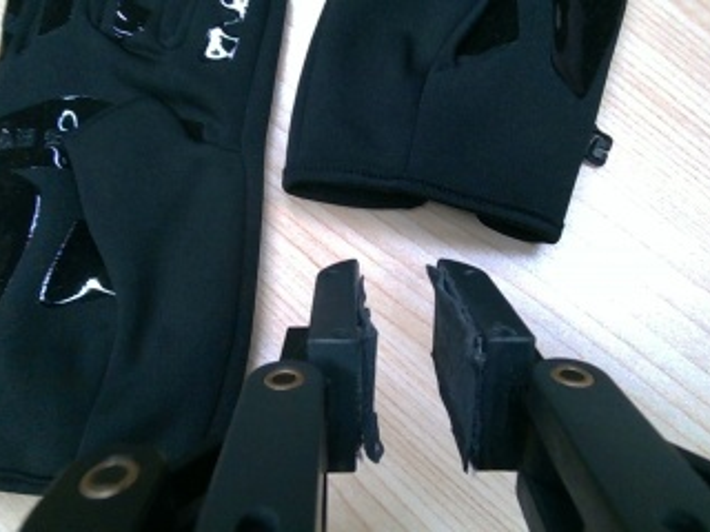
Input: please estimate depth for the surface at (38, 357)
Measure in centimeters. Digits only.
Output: 14.5
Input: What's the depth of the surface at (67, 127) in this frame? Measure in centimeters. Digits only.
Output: 15.6
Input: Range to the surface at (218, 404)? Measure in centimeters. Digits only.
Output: 14.9
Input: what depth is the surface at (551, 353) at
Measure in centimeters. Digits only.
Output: 15.5
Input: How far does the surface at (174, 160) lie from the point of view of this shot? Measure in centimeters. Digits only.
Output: 15.5
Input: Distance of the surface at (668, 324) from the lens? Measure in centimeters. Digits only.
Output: 15.6
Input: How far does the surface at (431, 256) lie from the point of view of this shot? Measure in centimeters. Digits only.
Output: 16.1
